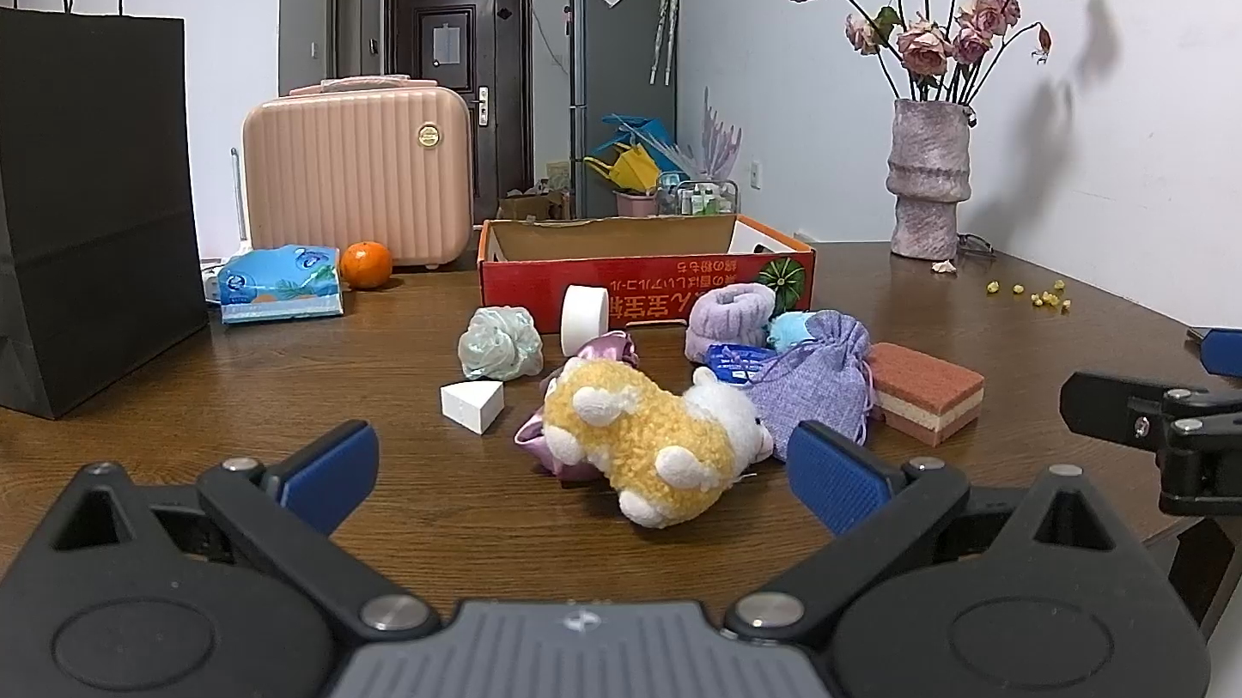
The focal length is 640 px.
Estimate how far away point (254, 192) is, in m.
0.752
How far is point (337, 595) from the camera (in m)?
0.062
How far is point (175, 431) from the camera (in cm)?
38.0
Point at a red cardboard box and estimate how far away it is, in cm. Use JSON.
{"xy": [654, 265], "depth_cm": 58.0}
